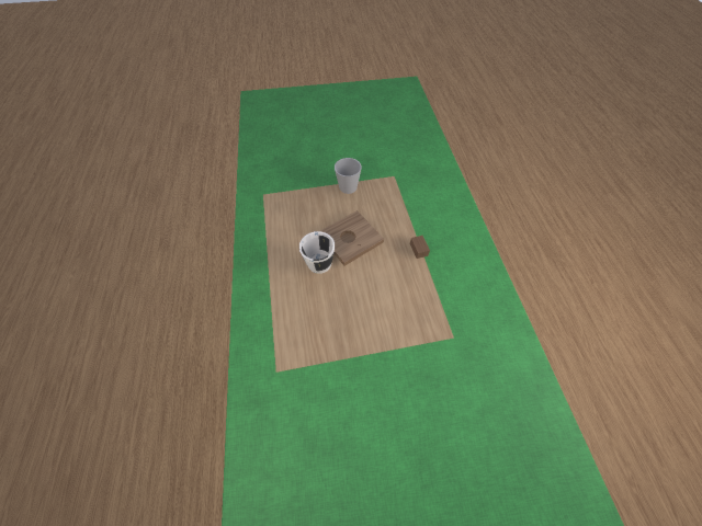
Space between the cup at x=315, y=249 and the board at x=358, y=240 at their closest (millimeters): 14
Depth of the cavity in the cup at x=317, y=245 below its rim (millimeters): 76
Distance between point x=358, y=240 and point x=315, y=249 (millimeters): 115
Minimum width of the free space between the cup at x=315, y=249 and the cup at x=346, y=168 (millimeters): 201
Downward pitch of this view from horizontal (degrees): 58
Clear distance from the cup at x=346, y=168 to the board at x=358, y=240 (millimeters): 80
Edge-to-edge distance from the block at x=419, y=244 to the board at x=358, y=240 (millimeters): 70
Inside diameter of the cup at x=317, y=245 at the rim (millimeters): 77
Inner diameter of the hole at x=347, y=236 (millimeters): 41
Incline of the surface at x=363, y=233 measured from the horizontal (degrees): 0
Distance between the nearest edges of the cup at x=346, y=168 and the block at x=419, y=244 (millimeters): 234
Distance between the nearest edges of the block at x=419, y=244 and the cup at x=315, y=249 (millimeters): 210
